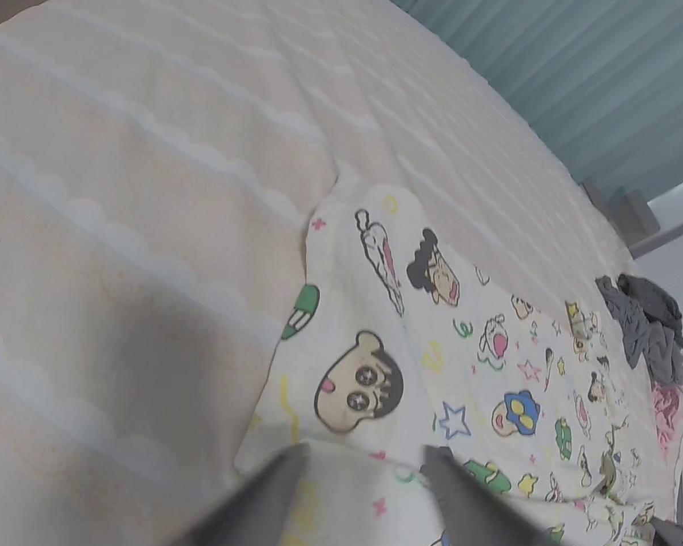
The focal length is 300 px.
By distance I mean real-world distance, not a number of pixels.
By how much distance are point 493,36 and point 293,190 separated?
1.362m

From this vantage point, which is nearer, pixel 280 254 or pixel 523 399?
pixel 280 254

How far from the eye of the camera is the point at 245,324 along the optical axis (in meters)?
0.139

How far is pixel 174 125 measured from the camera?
17.2cm

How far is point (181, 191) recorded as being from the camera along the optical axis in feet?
0.507

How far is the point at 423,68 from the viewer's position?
0.510 meters

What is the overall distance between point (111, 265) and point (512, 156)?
689mm

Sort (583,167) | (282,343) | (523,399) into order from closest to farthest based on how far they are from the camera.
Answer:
1. (282,343)
2. (523,399)
3. (583,167)

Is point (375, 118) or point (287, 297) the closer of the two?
point (287, 297)

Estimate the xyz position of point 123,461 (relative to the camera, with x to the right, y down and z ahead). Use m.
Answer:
(-0.087, 0.071, 0.087)

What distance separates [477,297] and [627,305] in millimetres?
726

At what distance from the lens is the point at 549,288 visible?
0.358 m

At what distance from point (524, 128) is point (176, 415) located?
1.165 metres

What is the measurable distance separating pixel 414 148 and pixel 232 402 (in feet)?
0.999

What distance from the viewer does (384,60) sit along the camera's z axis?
40.8 cm

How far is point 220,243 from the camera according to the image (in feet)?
0.500

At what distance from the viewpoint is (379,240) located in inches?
6.48

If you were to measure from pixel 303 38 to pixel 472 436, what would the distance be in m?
0.443

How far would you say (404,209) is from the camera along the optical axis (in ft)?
0.629

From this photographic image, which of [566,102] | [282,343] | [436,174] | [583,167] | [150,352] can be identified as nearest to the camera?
[150,352]

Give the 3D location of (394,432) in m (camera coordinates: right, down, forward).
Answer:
(0.024, 0.075, 0.126)

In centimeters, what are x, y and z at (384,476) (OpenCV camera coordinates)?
(1.8, 9.0, 11.2)

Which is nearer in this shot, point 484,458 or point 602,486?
point 484,458
